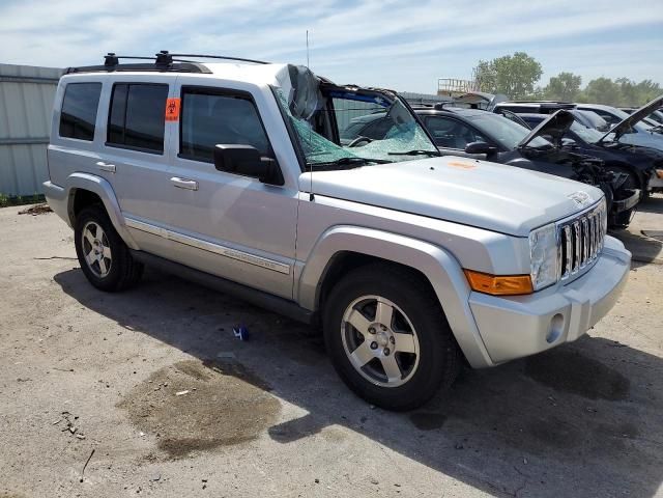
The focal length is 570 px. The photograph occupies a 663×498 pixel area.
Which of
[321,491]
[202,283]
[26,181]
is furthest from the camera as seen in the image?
[26,181]

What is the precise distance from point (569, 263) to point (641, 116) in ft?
15.3

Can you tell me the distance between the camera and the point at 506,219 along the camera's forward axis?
2881mm

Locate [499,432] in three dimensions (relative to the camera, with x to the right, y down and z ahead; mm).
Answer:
(947, 1029, 3199)

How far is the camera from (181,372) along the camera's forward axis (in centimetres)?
385

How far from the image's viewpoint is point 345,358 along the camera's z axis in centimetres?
347

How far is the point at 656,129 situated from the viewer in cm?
1290

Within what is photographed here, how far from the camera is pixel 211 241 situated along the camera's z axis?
4.05 metres

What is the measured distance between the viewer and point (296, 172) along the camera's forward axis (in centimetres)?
354

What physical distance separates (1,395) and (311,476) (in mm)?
2091

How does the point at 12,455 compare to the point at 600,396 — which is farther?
the point at 600,396

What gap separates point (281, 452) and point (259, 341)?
1.44 metres

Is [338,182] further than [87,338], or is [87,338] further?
[87,338]

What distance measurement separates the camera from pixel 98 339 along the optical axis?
436cm

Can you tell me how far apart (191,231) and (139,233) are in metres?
0.72

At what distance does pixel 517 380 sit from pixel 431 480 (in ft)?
4.27

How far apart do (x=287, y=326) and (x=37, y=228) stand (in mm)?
5361

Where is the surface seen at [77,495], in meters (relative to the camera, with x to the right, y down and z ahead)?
(-1.19, 1.15, 2.66)

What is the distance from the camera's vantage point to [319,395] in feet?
11.7

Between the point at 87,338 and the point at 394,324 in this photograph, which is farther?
the point at 87,338

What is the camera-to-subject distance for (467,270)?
9.46ft

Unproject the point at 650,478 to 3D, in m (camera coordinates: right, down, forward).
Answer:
(1.57, 1.13, 2.81)

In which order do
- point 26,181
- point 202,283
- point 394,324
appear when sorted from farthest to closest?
1. point 26,181
2. point 202,283
3. point 394,324
